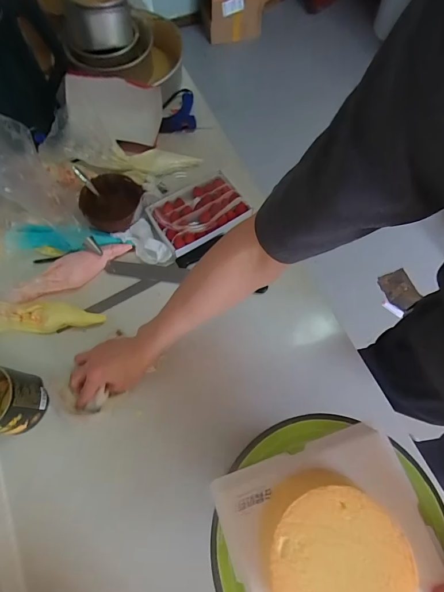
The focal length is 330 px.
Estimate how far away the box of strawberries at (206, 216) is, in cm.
69.3
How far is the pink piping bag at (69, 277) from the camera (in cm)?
63.7
